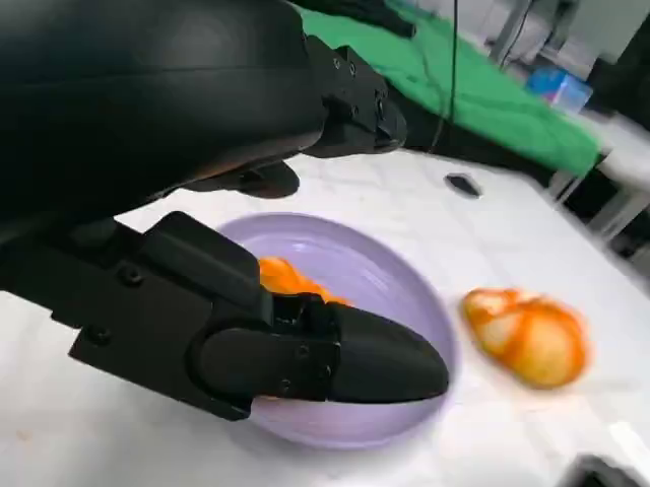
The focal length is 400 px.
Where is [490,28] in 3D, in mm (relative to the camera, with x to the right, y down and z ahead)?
(658, -896, 1632)

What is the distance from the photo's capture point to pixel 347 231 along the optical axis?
1.161 feet

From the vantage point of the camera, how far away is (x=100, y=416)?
0.201 m

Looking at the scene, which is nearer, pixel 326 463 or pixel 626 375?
pixel 326 463

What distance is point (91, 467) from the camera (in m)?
0.183

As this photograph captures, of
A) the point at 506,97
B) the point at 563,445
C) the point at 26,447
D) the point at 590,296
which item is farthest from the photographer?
the point at 506,97

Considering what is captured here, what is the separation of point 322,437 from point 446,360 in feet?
0.380

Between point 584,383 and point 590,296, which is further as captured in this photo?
point 590,296

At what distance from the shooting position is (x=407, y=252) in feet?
1.330

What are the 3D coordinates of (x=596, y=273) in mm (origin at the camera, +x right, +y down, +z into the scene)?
(338, 36, 502)

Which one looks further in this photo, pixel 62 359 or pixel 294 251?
pixel 294 251

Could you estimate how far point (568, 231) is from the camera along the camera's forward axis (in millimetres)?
578

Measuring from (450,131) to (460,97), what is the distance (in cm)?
5.1

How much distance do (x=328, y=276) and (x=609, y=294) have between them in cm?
36.5

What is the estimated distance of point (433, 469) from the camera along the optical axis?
0.773ft

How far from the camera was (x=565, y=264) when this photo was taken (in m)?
0.495

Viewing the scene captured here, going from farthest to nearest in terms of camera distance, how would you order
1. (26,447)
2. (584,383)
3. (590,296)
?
(590,296)
(584,383)
(26,447)

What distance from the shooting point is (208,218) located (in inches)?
13.65

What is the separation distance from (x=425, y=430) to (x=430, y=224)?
260 millimetres

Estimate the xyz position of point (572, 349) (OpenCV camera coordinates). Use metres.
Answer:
(0.184, 0.080, 0.300)

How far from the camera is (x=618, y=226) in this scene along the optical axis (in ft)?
2.508

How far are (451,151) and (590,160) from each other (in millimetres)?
241

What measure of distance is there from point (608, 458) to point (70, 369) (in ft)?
1.173
